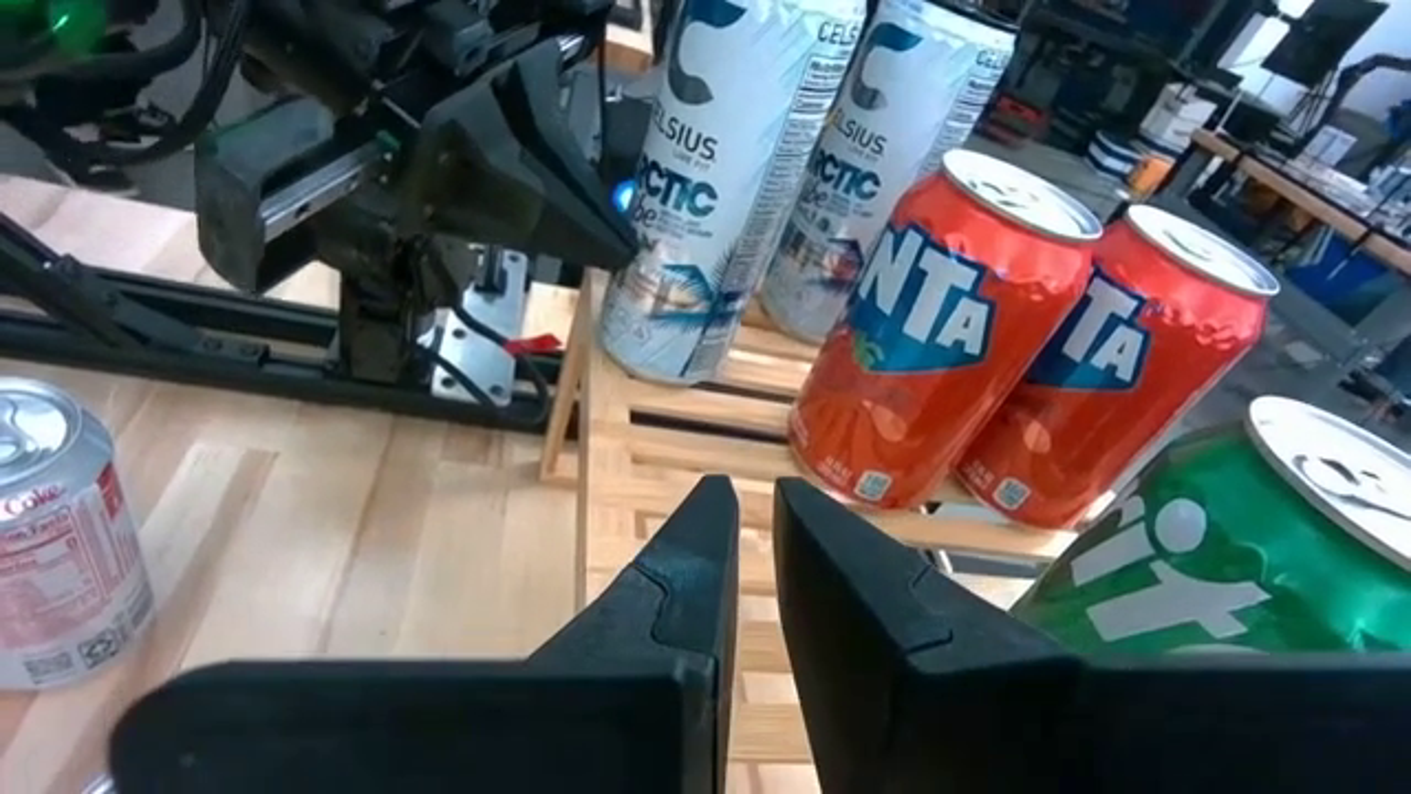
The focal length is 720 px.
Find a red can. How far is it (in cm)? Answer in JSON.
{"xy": [977, 272], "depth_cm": 20.8}
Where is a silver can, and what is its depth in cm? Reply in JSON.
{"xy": [76, 592], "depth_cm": 26.4}
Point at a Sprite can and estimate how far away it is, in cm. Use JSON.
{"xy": [1246, 559], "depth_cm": 13.1}
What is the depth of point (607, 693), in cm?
3.5
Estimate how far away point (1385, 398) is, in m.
2.76
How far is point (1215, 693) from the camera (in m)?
0.04
